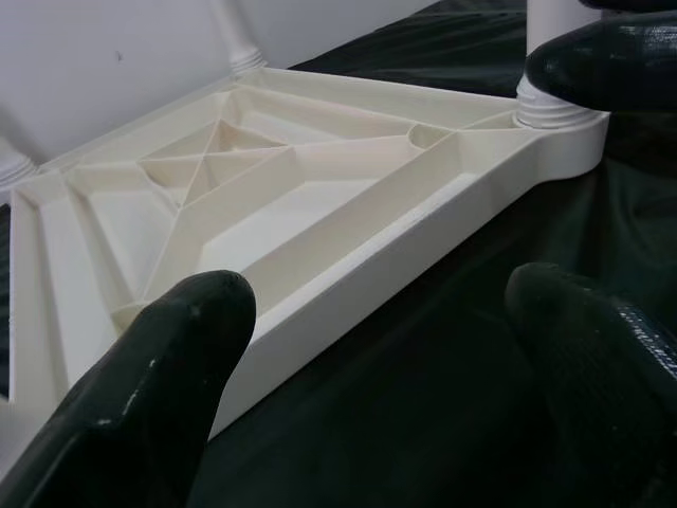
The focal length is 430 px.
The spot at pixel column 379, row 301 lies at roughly 227 millimeters from the camera.
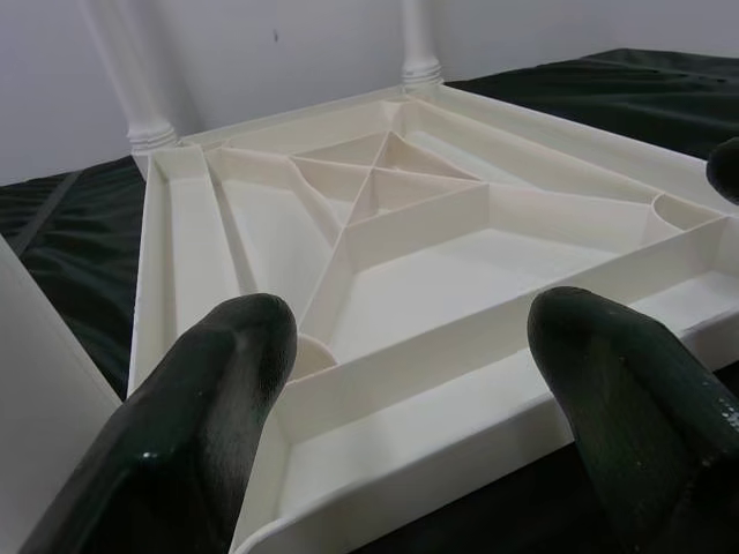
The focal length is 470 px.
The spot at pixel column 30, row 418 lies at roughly 85 millimeters from the camera.
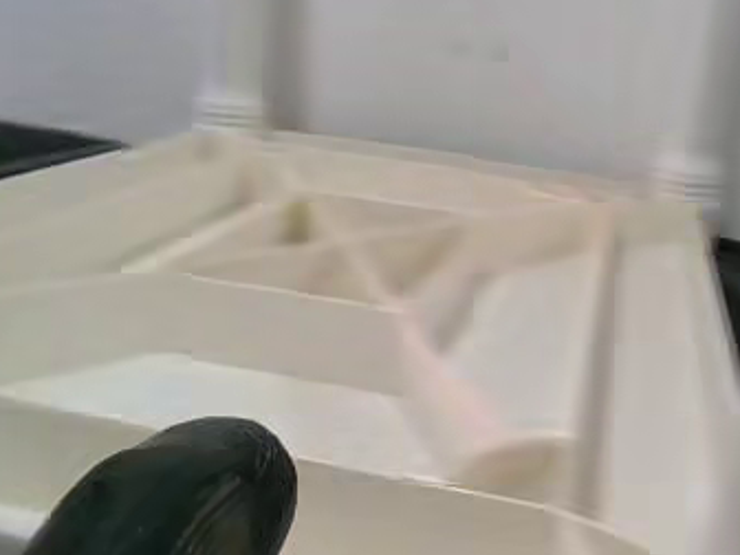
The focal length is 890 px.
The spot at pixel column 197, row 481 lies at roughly 78 millimeters from the camera.
